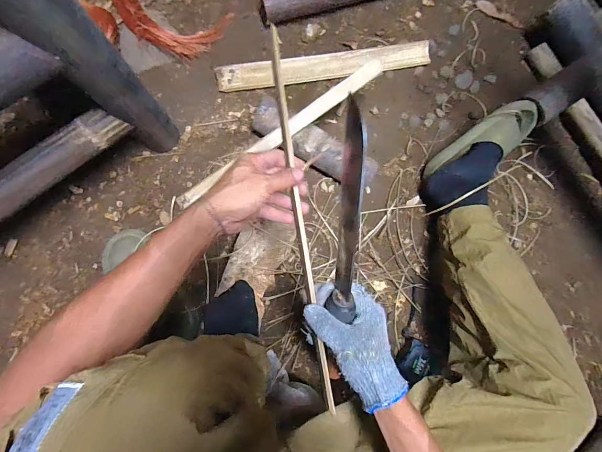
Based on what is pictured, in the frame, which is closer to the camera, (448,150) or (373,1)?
(448,150)

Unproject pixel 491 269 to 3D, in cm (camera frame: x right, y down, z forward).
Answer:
(31.8, 7.3, 50.3)

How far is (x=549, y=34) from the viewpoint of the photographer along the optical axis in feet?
2.23

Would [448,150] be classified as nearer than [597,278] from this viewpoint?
Yes

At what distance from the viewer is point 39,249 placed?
0.59 m

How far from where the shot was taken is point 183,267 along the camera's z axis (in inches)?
11.91

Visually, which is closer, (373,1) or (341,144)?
(341,144)

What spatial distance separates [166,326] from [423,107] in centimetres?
73.5

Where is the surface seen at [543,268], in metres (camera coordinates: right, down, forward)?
(0.561, 0.097, 0.696)

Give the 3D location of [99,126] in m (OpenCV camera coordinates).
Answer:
(-0.318, -0.157, 0.476)

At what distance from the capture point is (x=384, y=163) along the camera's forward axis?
2.233 feet

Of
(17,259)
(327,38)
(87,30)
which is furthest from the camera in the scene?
(327,38)

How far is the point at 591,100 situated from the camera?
675mm

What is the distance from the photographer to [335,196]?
66.0 centimetres

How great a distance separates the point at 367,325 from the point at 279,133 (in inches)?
16.41

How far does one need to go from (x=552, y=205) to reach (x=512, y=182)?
0.358ft

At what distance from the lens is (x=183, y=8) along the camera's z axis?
67.2cm

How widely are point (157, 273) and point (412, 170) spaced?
58.1 centimetres

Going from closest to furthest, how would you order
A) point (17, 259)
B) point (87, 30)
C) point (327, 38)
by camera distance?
point (87, 30) < point (17, 259) < point (327, 38)

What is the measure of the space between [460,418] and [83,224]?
733 millimetres

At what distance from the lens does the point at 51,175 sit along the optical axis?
475 millimetres

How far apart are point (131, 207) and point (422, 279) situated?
0.64m

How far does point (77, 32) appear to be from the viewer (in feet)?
1.06
